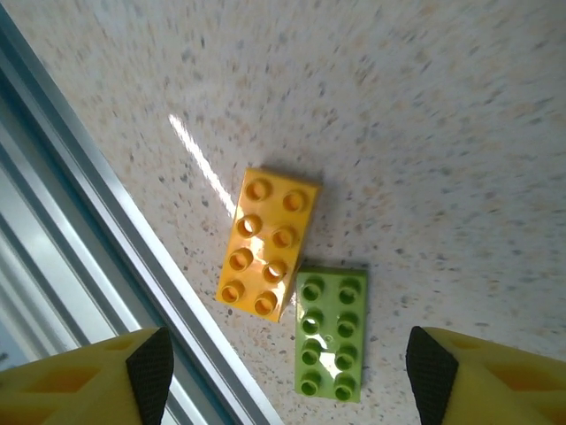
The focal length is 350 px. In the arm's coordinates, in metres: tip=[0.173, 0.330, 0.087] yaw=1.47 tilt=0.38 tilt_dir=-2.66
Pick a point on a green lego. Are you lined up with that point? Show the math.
Green lego: pixel (331, 294)
Spot straight below the gripper: (320, 272)
Offset right in the image ~ 0.005 m
Offset up in the image ~ -0.010 m
Image right, in the arm's axes = (cos(yaw), sin(yaw)) = (cos(1.47), sin(1.47)) = (0.101, 0.995)
Image up, in the arm's axes = (-sin(yaw), cos(yaw)) = (-0.995, 0.101)
Move = offset right * image right + offset up * image up = 0.005 * (0.101, 0.995) + (-0.010) * (-0.995, 0.101) = (0.010, 0.004) m
Goal = tip + move = (0.173, 0.330) + (0.010, 0.004) = (0.183, 0.334) m
Distance to move = sqrt(0.010**2 + 0.004**2) = 0.011 m
Lined up (within 0.02 m)? 0.011 < 0.02, so yes
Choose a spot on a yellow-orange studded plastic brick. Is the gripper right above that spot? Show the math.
Yellow-orange studded plastic brick: pixel (274, 210)
Spot straight below the gripper: (320, 272)
Offset right in the image ~ -0.018 m
Offset up in the image ~ 0.029 m
Image right, in the arm's axes = (cos(yaw), sin(yaw)) = (cos(1.47), sin(1.47)) = (0.101, 0.995)
Image up, in the arm's axes = (-sin(yaw), cos(yaw)) = (-0.995, 0.101)
Move = offset right * image right + offset up * image up = -0.018 * (0.101, 0.995) + 0.029 * (-0.995, 0.101) = (-0.031, -0.015) m
Goal = tip + move = (0.173, 0.330) + (-0.031, -0.015) = (0.142, 0.315) m
Distance to move = sqrt((-0.031)**2 + (-0.015)**2) = 0.034 m
Lined up (within 0.02 m)? 0.034 >= 0.02, so no
